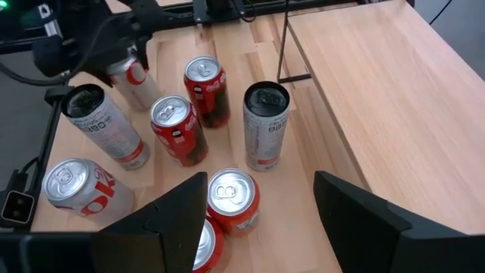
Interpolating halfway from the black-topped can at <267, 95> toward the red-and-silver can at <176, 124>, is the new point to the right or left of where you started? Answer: Left.
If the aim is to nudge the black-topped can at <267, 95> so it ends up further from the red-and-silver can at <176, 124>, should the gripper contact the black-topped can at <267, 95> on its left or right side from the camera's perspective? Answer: Left.
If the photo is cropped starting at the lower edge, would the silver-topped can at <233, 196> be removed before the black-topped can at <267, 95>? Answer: Yes.
